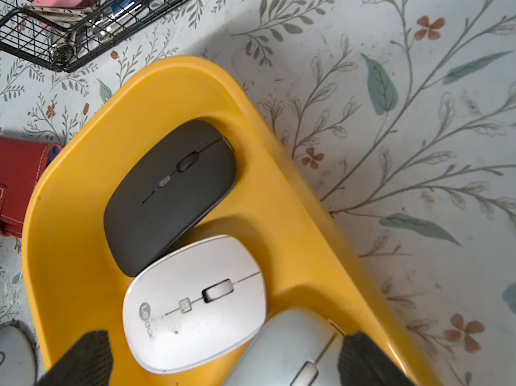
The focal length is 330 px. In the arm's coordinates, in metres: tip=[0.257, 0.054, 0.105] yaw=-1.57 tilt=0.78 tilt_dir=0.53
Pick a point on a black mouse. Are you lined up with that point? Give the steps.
Black mouse: at (181, 180)
Spot straight below the gripper: (309, 293)
Offset right in the image: about -0.070 m
Offset up in the image: about 0.058 m
Image right, in the arm's axes = (cos(yaw), sin(yaw)) = (cos(-1.57), sin(-1.57)) = (0.001, -1.000)
Image up, in the arm's axes = (-sin(yaw), cos(yaw)) = (1.000, 0.001)
Move = offset right * image right + offset up * image up = -0.070 * (0.001, -1.000) + 0.058 * (1.000, 0.001) = (0.058, 0.070) m
Goal = tip + move = (0.257, 0.054) + (0.058, 0.070) = (0.315, 0.124) m
Distance to move = sqrt(0.058^2 + 0.070^2) = 0.091 m
Lined up (within 0.02 m)? 0.091 >= 0.02, so no
